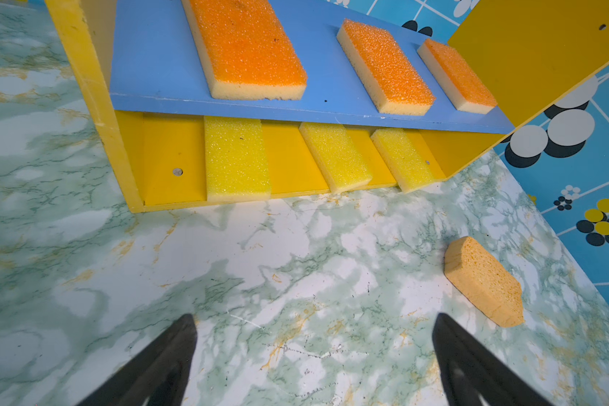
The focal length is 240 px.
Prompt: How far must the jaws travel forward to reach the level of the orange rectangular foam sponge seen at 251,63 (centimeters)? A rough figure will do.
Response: 13 cm

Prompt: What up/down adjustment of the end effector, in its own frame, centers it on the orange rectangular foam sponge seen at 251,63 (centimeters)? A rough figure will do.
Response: Up 8 cm

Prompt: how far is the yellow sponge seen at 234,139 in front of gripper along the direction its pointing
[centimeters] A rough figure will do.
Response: 23 cm

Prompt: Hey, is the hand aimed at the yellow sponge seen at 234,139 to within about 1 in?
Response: No

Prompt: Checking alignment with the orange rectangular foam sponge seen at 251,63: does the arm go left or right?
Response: Left

